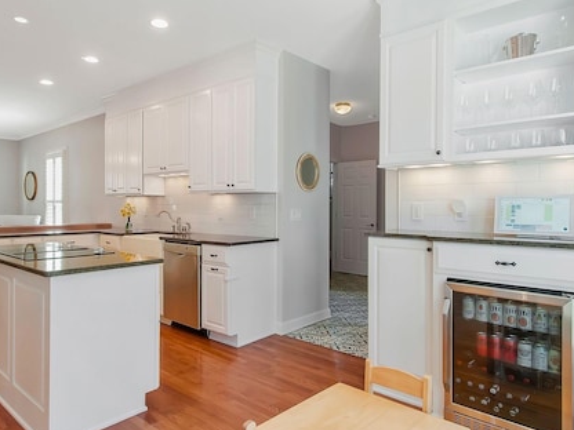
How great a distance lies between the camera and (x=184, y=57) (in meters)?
4.39

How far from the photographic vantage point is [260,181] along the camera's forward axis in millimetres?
4088

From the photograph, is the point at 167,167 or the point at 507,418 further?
the point at 167,167

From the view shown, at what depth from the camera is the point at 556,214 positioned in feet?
8.38

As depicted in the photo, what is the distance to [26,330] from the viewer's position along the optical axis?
7.69 ft

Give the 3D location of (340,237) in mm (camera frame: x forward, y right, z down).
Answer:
(8070, 972, 417)

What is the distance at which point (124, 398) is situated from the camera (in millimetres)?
2520

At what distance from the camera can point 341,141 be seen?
320 inches

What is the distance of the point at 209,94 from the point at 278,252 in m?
1.82

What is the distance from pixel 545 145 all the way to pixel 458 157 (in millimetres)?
490

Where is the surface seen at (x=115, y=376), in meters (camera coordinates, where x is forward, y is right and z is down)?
(2.47, -1.02, 0.95)

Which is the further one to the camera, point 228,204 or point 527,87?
point 228,204

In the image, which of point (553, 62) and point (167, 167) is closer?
point (553, 62)

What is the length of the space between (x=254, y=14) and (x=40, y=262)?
249 centimetres

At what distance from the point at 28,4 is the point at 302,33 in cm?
227

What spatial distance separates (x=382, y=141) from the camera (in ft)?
10.2

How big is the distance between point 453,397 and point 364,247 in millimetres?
5131

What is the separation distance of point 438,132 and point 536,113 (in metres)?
0.57

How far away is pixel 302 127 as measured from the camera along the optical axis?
14.9ft

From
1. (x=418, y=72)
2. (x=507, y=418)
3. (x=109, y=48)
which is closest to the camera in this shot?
(x=507, y=418)

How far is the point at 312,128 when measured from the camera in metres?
4.67

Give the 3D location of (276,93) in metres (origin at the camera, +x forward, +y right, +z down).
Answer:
(4.23, -0.11, -1.23)

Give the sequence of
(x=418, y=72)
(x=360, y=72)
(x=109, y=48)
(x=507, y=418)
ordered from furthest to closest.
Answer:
(x=360, y=72) > (x=109, y=48) > (x=418, y=72) > (x=507, y=418)
